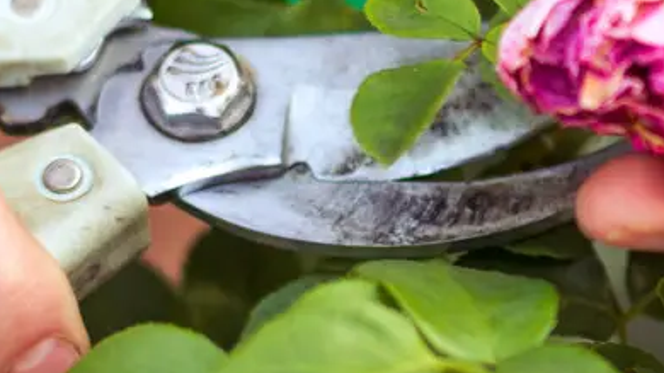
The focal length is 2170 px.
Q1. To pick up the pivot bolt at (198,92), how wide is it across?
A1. 0.015 m

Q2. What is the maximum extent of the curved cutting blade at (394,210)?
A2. 0.062 m

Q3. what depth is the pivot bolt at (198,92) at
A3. 0.318 m

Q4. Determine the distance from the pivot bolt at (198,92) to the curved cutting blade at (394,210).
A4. 0.035 m

